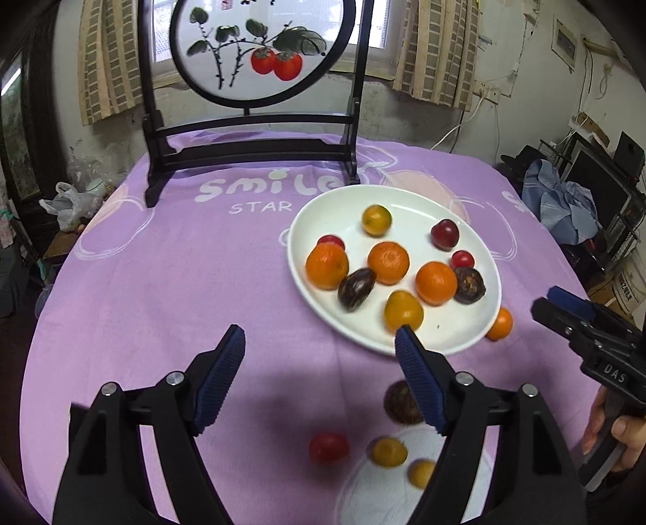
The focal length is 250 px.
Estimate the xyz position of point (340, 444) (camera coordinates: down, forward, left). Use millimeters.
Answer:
(127, 143, -15)

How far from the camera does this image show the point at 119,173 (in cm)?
85.0

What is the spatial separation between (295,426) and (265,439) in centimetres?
2.7

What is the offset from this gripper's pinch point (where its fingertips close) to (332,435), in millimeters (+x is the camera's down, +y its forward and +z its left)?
(87, 17, -10)

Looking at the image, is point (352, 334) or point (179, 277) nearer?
point (352, 334)

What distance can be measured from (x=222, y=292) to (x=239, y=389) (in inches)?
4.00

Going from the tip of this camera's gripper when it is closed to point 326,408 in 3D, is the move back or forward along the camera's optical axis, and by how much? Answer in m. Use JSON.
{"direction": "forward", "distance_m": 0.047}

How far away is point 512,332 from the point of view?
0.752 feet

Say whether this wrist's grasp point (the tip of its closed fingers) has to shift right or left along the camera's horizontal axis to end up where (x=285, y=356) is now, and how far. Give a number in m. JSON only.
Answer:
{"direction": "left", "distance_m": 0.029}

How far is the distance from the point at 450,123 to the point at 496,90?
343mm

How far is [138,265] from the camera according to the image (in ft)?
0.821

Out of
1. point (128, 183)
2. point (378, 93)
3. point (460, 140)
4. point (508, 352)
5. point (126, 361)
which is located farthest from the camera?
point (460, 140)

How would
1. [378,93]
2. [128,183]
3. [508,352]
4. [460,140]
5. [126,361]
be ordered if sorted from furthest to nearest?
[460,140]
[378,93]
[128,183]
[508,352]
[126,361]

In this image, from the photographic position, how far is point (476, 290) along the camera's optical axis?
23.3 cm

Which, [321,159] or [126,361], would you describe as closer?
[126,361]

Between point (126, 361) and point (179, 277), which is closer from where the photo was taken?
point (126, 361)

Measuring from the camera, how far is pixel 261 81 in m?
0.281

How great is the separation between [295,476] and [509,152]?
1.548m

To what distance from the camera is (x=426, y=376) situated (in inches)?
3.09

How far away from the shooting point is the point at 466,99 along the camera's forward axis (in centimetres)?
67.0

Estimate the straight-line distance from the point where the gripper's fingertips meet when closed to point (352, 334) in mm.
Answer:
66

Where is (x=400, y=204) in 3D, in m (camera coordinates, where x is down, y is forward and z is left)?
(-0.090, 0.341, -0.119)

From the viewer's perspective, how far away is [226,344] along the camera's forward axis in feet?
0.310

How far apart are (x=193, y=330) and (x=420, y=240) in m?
0.291

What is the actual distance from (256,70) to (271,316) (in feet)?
1.098

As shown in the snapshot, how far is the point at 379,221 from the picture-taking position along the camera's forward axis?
11.24 inches

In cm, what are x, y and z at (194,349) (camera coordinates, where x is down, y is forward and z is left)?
(7.7, 19.8, 11.5)
